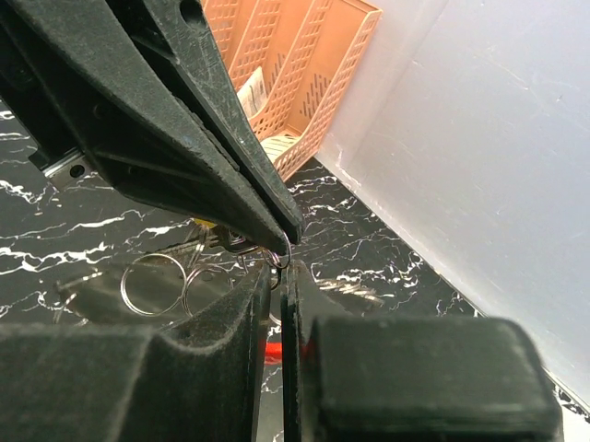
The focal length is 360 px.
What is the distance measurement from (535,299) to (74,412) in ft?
2.06

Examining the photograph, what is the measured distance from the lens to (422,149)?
59.5 cm

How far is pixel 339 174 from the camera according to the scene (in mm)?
704

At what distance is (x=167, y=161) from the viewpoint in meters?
0.13

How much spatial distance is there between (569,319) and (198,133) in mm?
591

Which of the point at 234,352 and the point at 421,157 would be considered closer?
the point at 234,352

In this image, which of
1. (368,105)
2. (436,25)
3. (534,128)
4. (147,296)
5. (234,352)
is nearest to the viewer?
(234,352)

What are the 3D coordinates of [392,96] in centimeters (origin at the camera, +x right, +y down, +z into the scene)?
(16.3, -21.7, 61.1)

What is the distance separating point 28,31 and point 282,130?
2.117 ft

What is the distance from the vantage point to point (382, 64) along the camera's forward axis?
610mm

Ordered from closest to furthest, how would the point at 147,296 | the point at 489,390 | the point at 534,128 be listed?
the point at 489,390 < the point at 147,296 < the point at 534,128

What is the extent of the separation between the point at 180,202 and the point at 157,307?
0.932 feet

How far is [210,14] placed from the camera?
59.2 cm

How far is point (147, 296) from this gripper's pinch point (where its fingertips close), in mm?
295

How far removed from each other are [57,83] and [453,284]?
1.942 ft

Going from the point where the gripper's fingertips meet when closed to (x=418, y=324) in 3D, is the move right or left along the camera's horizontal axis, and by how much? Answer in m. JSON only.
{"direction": "right", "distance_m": 0.020}

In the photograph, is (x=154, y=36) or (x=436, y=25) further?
(x=436, y=25)

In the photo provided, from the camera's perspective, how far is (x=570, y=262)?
0.49 metres

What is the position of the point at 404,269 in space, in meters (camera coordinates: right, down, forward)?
(0.170, 0.070, 0.567)

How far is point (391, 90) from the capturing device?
60.8cm

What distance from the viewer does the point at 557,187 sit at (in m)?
0.48

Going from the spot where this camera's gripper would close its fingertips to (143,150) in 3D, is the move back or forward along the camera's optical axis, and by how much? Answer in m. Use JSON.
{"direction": "back", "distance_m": 0.020}

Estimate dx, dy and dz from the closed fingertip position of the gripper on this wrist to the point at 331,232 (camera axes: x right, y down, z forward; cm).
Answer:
(6.4, -0.4, 42.3)

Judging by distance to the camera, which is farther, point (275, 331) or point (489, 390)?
point (275, 331)

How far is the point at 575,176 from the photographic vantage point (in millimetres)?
460

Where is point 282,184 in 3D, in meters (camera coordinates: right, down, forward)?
(-0.005, -0.014, 0.126)

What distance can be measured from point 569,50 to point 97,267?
607 mm
